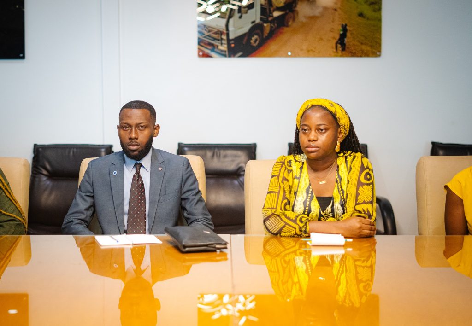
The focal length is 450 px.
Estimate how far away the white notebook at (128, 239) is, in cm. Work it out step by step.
Edge pixels: (96, 241), (158, 238)
Real size ≈ 23.5 cm
Size in the image = √((158 - 96)² + (241 - 238)²) = 62 px
Distance from the camera = focal length · real size / size in the image = 450 · 23.5 / 62 = 170.6 cm
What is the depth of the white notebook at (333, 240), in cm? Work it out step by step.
Edge pixels: (309, 239), (352, 240)
Real size ≈ 15.8 cm
Size in the image = √((352 - 309)² + (240 - 239)²) = 43 px
Distance from the camera = focal length · real size / size in the image = 450 · 15.8 / 43 = 165.3 cm
